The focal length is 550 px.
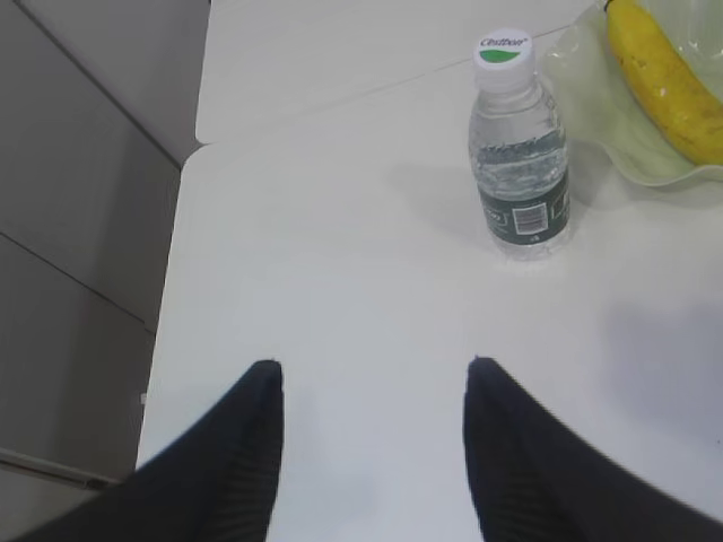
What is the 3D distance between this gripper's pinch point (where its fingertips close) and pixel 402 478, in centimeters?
26.5

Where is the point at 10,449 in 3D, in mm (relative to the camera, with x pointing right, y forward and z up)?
(-521, 831, -293)

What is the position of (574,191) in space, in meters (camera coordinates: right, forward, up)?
(0.162, 0.427, 0.047)

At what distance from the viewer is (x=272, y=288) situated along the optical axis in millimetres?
478

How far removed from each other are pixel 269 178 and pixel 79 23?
2.597 ft

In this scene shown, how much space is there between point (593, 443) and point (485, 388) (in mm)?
271

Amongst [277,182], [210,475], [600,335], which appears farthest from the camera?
[277,182]

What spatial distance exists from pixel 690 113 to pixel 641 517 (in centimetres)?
40.1

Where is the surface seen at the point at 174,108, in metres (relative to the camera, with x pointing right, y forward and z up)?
(-0.429, 1.278, 0.329)

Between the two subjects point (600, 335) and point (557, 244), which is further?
point (557, 244)

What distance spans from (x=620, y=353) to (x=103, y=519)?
349 millimetres

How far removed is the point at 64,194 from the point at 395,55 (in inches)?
29.75

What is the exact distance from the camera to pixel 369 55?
0.599 meters

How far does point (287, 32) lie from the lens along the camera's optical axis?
26.62 inches

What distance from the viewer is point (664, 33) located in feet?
1.471

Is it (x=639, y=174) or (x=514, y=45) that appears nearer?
(x=514, y=45)

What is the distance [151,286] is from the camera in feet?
4.121

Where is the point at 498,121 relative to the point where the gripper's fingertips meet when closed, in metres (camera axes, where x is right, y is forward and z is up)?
(0.074, 0.192, 0.105)

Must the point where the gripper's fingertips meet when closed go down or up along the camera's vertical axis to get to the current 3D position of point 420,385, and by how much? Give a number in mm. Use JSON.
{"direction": "down", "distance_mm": 61}

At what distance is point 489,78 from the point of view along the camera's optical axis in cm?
28.8

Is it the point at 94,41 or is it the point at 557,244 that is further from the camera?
the point at 94,41

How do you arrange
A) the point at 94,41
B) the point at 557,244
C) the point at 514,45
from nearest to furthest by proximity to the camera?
the point at 514,45, the point at 557,244, the point at 94,41

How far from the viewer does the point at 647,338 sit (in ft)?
1.157

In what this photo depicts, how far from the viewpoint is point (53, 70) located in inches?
42.45

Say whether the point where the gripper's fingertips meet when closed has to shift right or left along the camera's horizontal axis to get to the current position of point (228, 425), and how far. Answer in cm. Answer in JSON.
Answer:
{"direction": "left", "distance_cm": 2.4}

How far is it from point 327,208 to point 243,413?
16.47 inches

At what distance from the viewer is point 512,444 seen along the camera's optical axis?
88mm
